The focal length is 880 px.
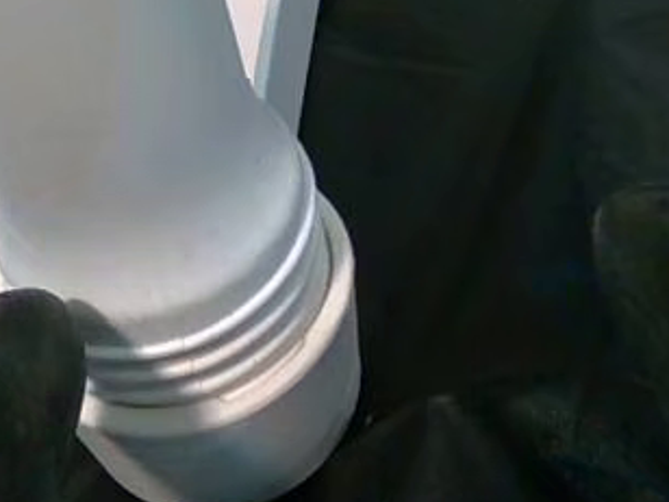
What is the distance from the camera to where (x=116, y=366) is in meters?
0.108

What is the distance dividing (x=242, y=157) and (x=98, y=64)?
1.00 inches

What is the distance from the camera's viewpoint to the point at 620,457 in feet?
0.417

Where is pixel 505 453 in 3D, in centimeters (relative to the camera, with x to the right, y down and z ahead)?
(2.4, 2.9, 13.2)

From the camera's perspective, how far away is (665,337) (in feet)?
0.299

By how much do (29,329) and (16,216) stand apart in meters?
0.022

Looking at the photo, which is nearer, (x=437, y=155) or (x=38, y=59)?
(x=38, y=59)

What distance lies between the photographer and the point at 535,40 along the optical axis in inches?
7.93

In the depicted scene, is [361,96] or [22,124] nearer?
[22,124]

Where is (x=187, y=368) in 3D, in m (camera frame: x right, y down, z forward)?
(-0.018, 0.014, 0.109)

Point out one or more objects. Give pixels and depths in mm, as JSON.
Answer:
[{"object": "corner socket", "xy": [209, 400], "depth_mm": 113}]

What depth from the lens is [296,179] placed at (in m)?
0.114

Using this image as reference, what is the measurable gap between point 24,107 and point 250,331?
0.040m

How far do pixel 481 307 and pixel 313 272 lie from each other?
46 mm

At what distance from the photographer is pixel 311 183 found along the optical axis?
11.6 cm

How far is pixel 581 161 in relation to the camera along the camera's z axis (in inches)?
6.87

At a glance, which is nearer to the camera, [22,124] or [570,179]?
[22,124]

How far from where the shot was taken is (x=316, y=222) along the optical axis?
116 mm
